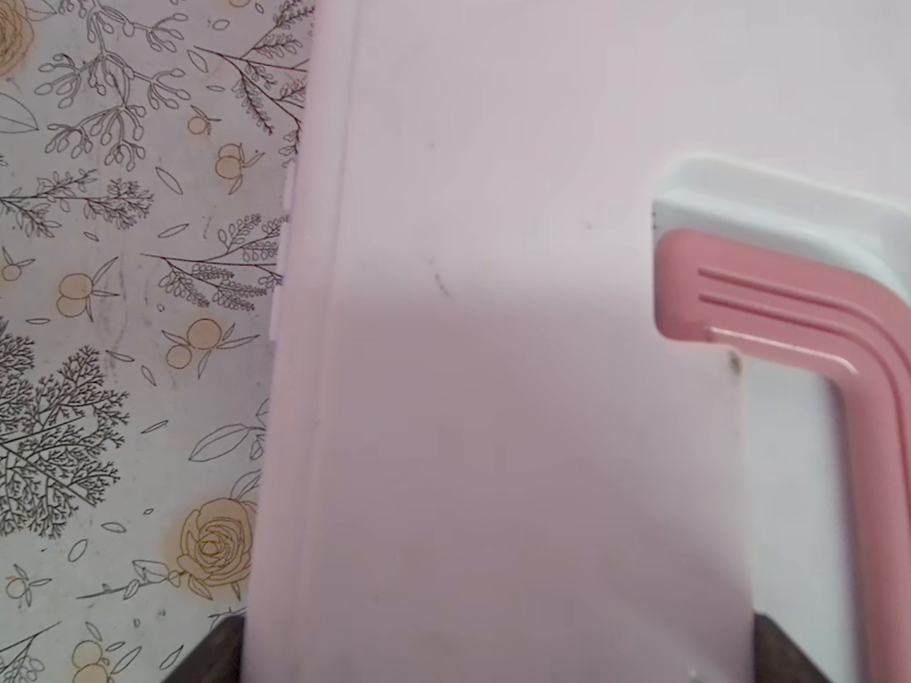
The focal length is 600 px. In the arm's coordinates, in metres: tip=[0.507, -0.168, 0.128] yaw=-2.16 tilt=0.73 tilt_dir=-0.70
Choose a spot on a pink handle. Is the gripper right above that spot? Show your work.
Pink handle: pixel (888, 438)
Going straight down, the gripper lands at: (492, 651)
Gap right in the picture: about 0.069 m
Gap up in the picture: about 0.030 m
Picture right, in the arm's axes = (cos(yaw), sin(yaw)) = (cos(-2.16), sin(-2.16)) = (-0.556, -0.831)
Picture up, in the arm's axes = (-sin(yaw), cos(yaw)) = (0.831, -0.556)
Move = gap right * picture right + gap up * picture up = 0.069 * (-0.556, -0.831) + 0.030 * (0.831, -0.556) = (-0.013, -0.074) m
New position = tip + move = (0.507, -0.168) + (-0.013, -0.074) = (0.494, -0.242) m
Length of the move = sqrt((-0.013)^2 + (-0.074)^2) = 0.075 m
Lined up (within 0.02 m)? 0.075 >= 0.02, so no
